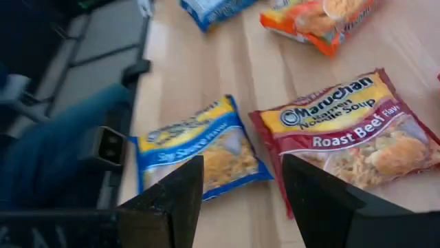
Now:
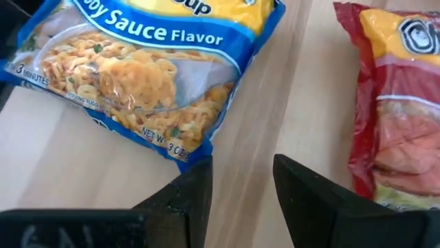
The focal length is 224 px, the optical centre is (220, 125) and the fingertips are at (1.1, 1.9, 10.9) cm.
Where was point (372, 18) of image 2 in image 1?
[265, 116]
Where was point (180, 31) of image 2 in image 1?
[209, 134]
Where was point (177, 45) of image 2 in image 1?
[213, 139]
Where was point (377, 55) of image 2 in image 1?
[273, 134]
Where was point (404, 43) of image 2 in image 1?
[283, 123]
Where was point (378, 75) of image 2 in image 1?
[276, 143]
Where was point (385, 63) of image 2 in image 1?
[276, 137]
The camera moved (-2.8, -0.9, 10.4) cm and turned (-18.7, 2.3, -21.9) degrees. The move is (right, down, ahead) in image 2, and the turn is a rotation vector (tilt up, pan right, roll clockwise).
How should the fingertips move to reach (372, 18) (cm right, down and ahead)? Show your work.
In image 1: (265, 116)
Lens distortion: small
Corrected for the turn = (265, 116) rotated by (18.7, -2.3, 21.9) degrees = (273, 59)
Parallax in x = 273 − 372 = -99 px
Pixels from centre = 273 − 220 = 53 px
Depth = (focal length × move right − pixels from centre × move ahead) ÷ parallax = (224 × (-2.8) − 53 × 10.4) ÷ (-99) = (-627.2 − 551.2) ÷ (-99) = -1178.4 ÷ (-99) = 11.9 cm
Right of the camera = (x − centre x) × depth ÷ focal length = (372 − 220) × 11.9 ÷ 224 = 8.1 cm
Down from the camera = (y − centre y) × depth ÷ focal length = (18 − 125) × 11.9 ÷ 224 = -5.7 cm
Offset = (right, down, depth) − fingertips = (8.1, -5.7, 11.9) − (1.1, 1.9, 10.9) = (7.0, -7.6, 1.0) cm
Would closing now pinch that exact spot? no
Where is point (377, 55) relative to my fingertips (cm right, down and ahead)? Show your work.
In image 1: (273, 134)
Lens distortion: small
Corrected for the turn = (273, 134) rotated by (18.7, -2.3, 21.9) degrees = (272, 79)
Parallax in x = 272 − 377 = -105 px
Pixels from centre = 272 − 220 = 52 px
Depth = (focal length × move right − pixels from centre × move ahead) ÷ parallax = (224 × (-2.8) − 52 × 10.4) ÷ (-105) = (-627.2 − 540.8) ÷ (-105) = -1168 ÷ (-105) = 11.1 cm
Right of the camera = (x − centre x) × depth ÷ focal length = (377 − 220) × 11.1 ÷ 224 = 7.8 cm
Down from the camera = (y − centre y) × depth ÷ focal length = (55 − 125) × 11.1 ÷ 224 = -3.5 cm
Offset = (right, down, depth) − fingertips = (7.8, -3.5, 11.1) − (1.1, 1.9, 10.9) = (6.7, -5.4, 0.2) cm
Would closing now pinch that exact spot? no
